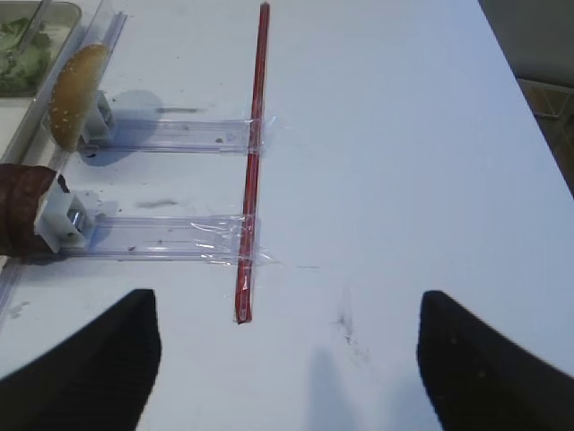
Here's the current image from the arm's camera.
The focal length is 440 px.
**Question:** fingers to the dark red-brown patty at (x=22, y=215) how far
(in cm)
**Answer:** about 23.9 centimeters

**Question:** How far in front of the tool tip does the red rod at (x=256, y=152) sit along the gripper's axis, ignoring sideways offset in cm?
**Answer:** about 28.3 centimeters

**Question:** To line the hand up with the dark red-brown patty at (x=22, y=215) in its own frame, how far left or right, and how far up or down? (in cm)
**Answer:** left by 17.0 centimeters, down by 3.8 centimeters

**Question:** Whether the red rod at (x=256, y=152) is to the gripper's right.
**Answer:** no

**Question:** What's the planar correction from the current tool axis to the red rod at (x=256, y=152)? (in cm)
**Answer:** left by 2.8 centimeters, down by 2.9 centimeters

